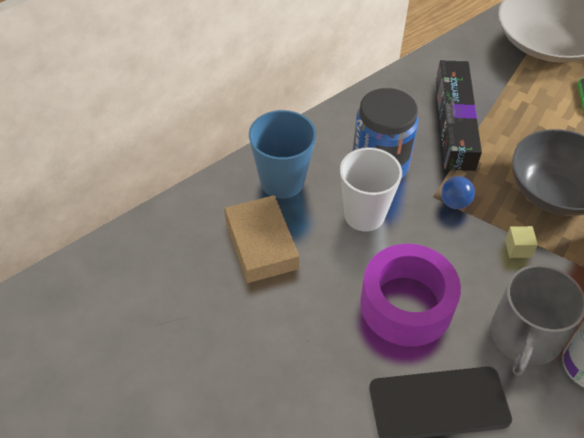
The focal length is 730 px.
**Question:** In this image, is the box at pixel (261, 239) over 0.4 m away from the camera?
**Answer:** Yep

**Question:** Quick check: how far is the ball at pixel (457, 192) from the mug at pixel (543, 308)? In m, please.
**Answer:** The distance from the ball at pixel (457, 192) to the mug at pixel (543, 308) is 0.176 m.

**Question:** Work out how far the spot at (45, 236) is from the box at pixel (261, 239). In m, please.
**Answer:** The actual distance between the spot at (45, 236) and the box at pixel (261, 239) is close to 0.662 m.

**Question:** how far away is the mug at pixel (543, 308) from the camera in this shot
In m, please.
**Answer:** The depth of the mug at pixel (543, 308) is 0.871 m.

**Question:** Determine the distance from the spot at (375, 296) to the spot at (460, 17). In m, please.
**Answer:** Going straight from the spot at (375, 296) to the spot at (460, 17) covers 1.832 m.

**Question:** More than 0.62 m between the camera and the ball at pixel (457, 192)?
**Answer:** Yep

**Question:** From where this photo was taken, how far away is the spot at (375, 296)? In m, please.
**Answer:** The camera sees the spot at (375, 296) at a depth of 0.828 m.

